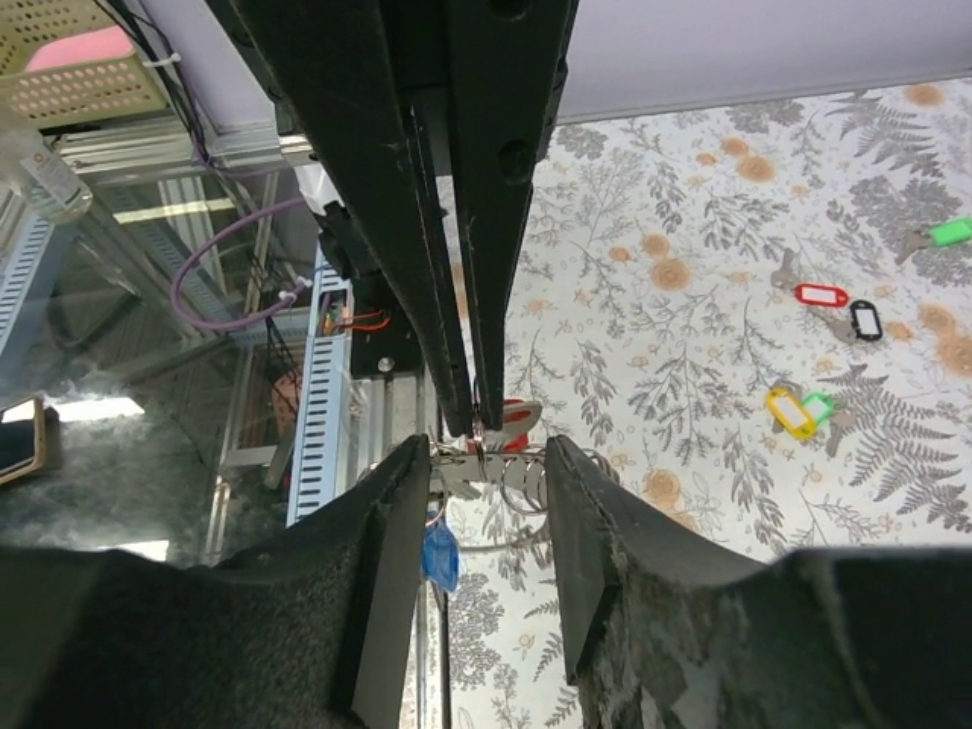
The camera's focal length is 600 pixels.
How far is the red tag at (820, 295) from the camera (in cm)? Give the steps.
Real span ≈ 4.8 cm
Opposite edges: (794, 292), (847, 298)
Apparent span = √((847 − 794)² + (298 − 292)²) = 53 px
Depth = focal length × real span ÷ apparent span = 600 × 4.8 ÷ 53 = 54.3 cm
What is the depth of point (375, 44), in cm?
9.6
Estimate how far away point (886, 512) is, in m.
0.457
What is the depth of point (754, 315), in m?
0.558
